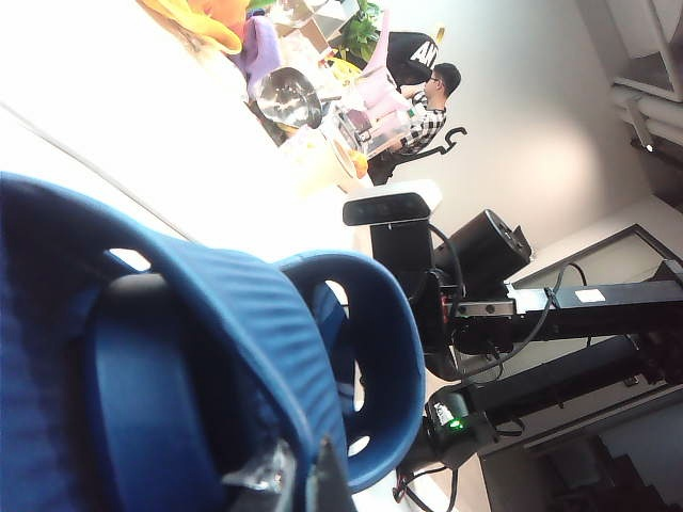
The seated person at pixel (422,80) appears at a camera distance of 72.9 inches.
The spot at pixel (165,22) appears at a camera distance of 27.9 inches.
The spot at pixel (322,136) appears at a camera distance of 32.9 inches.
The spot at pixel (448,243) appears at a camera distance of 16.8 inches.
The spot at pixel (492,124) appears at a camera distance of 162.4 inches.
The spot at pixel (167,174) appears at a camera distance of 20.1 inches.
